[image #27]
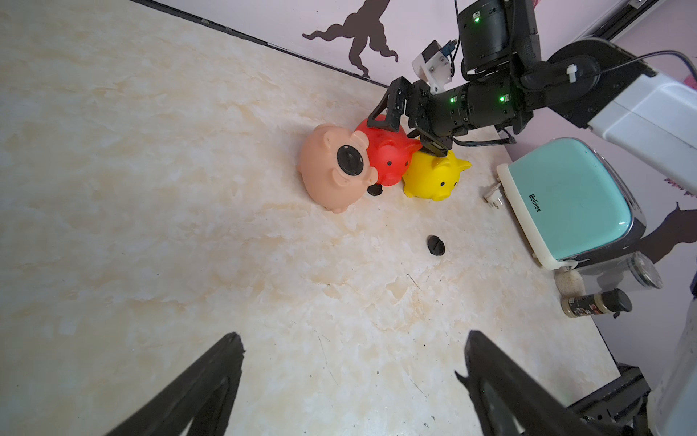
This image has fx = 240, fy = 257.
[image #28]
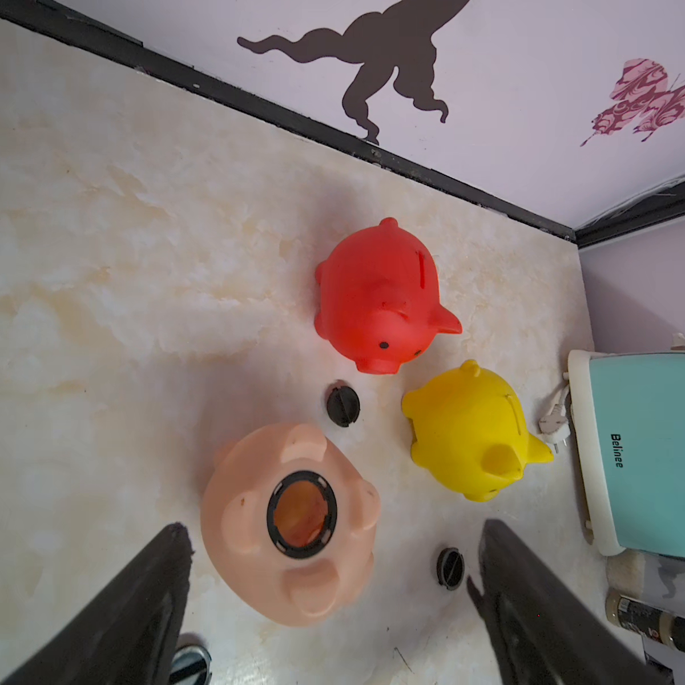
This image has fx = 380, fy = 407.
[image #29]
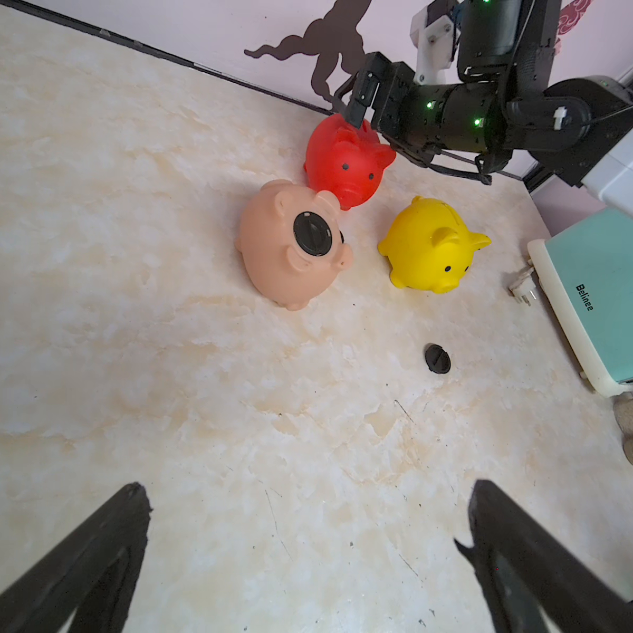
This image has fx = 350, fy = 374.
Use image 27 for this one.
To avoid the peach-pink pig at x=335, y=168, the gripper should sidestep right.
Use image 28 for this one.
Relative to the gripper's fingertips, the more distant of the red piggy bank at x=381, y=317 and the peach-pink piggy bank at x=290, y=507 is the red piggy bank.
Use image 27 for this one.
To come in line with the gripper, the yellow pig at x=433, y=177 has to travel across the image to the left.
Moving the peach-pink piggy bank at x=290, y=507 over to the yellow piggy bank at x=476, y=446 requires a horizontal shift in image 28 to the right.
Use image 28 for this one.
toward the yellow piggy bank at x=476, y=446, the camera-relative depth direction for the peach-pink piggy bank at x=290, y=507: farther
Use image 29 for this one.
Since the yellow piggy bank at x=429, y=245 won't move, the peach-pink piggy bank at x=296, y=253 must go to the right in the image to meet it.
